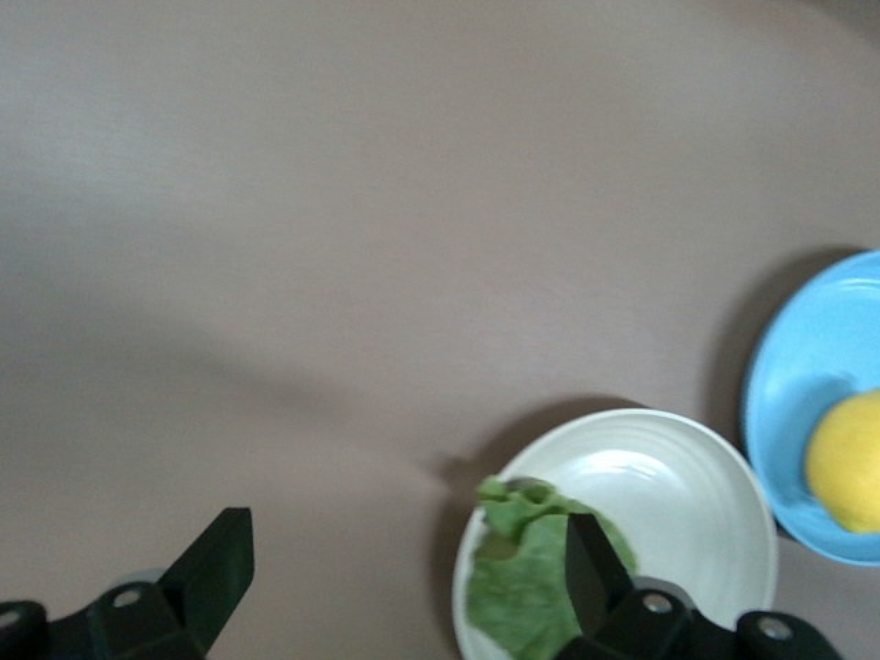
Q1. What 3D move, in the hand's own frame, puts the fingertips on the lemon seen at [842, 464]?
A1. The TCP reaches the lemon seen at [842, 464] after a tool-frame translation of 23.8 cm right, 2.3 cm down and 13.7 cm forward.

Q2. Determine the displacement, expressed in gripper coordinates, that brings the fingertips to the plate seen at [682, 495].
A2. You'd move 15.5 cm right, 4.9 cm down and 15.5 cm forward.

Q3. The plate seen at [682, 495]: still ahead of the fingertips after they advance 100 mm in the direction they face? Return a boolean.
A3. true

